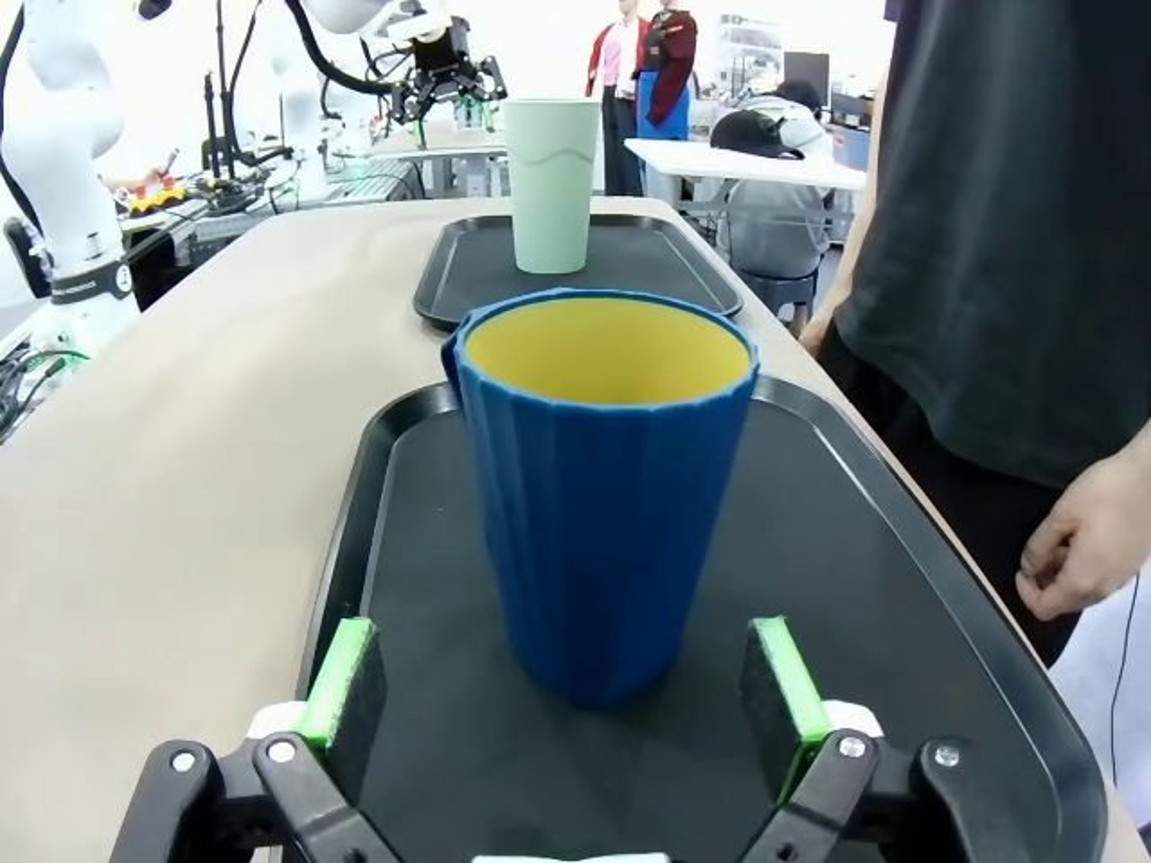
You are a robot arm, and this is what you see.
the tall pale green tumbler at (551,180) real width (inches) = 2.9
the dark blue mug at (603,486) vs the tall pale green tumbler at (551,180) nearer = dark blue mug
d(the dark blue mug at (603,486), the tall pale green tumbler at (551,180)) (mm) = 452
